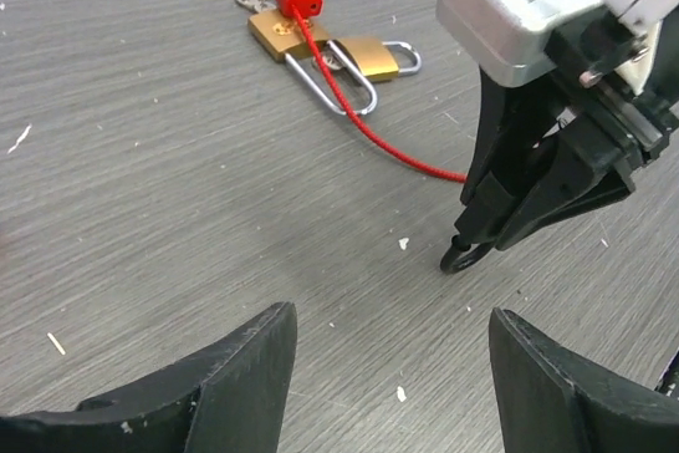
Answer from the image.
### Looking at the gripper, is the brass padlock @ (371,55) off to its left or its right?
left

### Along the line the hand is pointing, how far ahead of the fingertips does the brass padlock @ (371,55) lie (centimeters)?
31.5 centimeters

